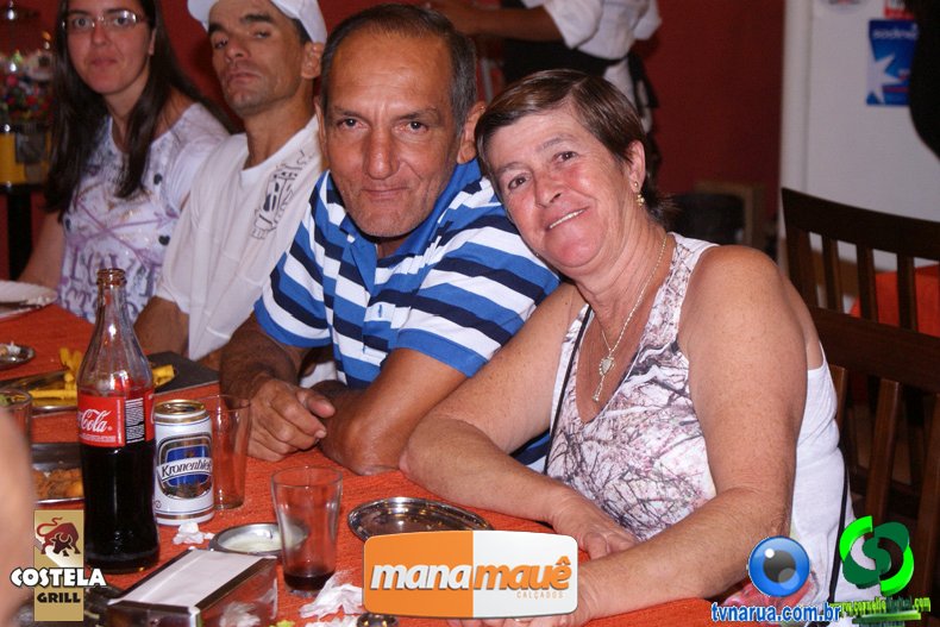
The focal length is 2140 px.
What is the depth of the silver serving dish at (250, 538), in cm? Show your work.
Edges: (211, 540), (281, 547)
Actual span ≈ 7.0 cm
Span in pixels = √((281 - 211)² + (547 - 540)²) = 70 px
Depth = focal length · actual span / span in pixels = 2140 · 7.0 / 70 = 214.0 cm
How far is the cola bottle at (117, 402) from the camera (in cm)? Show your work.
Edges: (111, 268), (120, 574)
Actual span ≈ 30.1 cm
Span in pixels = √((120 - 111)² + (574 - 268)²) = 306 px
Depth = focal length · actual span / span in pixels = 2140 · 30.1 / 306 = 210.5 cm
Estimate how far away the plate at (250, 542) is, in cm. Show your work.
Edges: (210, 540), (281, 547)
Actual span ≈ 7.1 cm
Span in pixels = √((281 - 210)² + (547 - 540)²) = 71 px
Depth = focal length · actual span / span in pixels = 2140 · 7.1 / 71 = 214.0 cm
